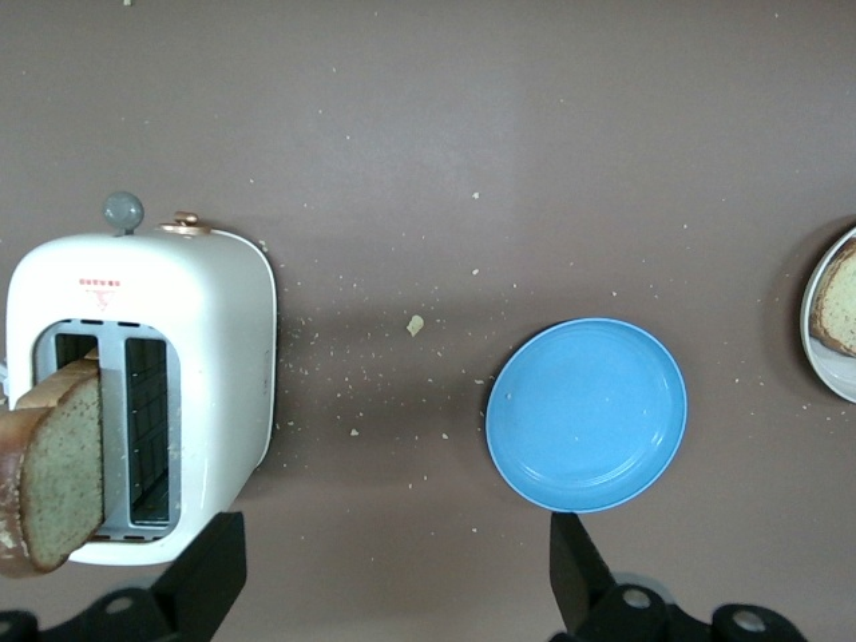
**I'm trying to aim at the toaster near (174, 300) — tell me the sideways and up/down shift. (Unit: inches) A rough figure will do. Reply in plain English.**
Slide 6 inches to the left and 3 inches up.

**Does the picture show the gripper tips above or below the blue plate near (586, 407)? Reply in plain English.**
The gripper tips appear below the blue plate near (586, 407) in the picture.

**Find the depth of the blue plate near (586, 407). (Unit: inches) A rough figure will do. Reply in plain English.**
Roughly 20 inches from the viewpoint.

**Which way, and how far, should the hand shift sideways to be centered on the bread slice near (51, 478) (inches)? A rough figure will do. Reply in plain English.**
Best guess: 8 inches to the left.

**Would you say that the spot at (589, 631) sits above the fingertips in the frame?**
No.

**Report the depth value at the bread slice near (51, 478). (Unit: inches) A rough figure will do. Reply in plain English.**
Roughly 11 inches from the viewpoint.

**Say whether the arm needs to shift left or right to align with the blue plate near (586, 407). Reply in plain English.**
From what I can see, right.

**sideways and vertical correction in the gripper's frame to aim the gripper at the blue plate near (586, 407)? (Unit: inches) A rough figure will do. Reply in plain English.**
The alignment correction needed for the blue plate near (586, 407) in the end effector's frame is 6 inches to the right and 2 inches down.

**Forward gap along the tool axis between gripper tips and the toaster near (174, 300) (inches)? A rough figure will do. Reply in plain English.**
6 inches along the approach axis.

